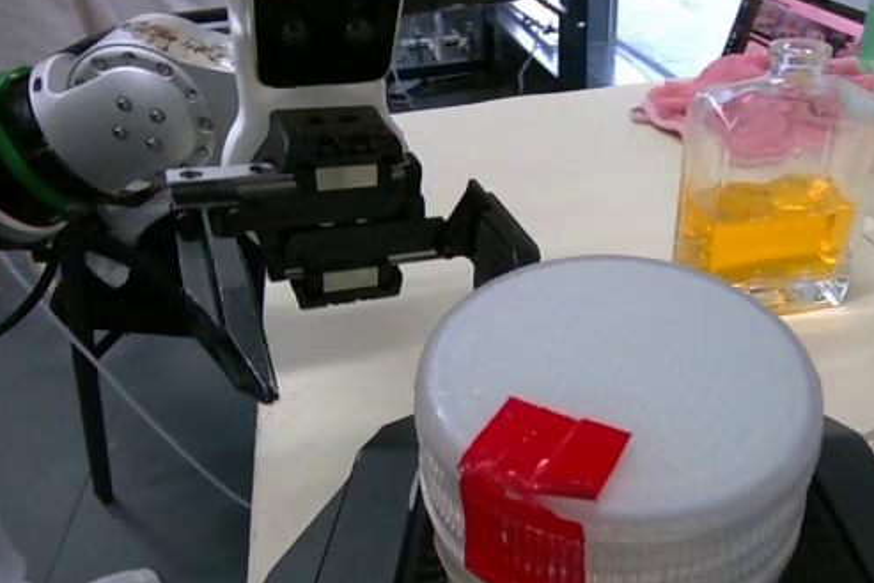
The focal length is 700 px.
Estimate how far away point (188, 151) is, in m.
0.264
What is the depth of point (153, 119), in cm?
25.6
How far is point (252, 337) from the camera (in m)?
0.214
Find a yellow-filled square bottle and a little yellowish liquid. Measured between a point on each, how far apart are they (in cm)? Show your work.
Yellow-filled square bottle: at (784, 142), depth ≈ 34.6 cm
Little yellowish liquid: at (784, 229), depth ≈ 36.5 cm
Offset in the image plane ≈ 4.0 cm
Depth offset = 36.5 - 34.6 = 1.9 cm
Straight-line distance = √(offset in the image plane² + depth offset²) = √(4.0² + 1.9²) = 4.4 cm
